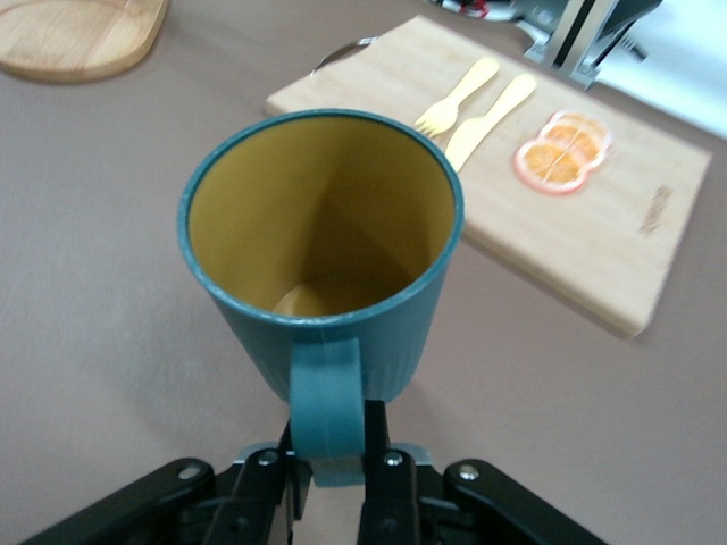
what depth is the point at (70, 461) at About 20.6 centimeters.
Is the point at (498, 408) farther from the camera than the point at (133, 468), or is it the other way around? The point at (498, 408) is the more distant one.
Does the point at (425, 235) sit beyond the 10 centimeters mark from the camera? yes
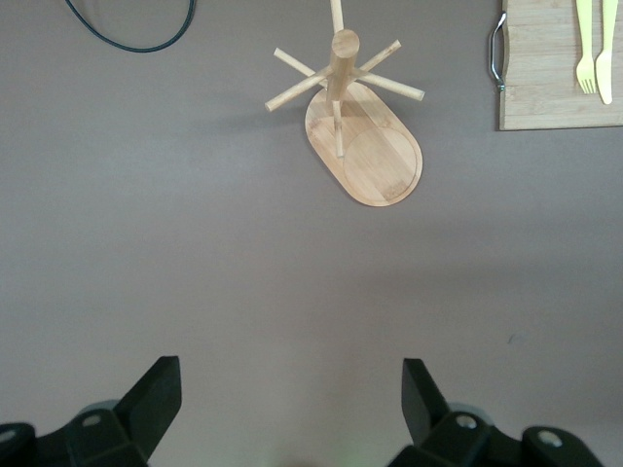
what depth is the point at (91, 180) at About 62.8 centimeters.
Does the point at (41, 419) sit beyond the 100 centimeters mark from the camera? no
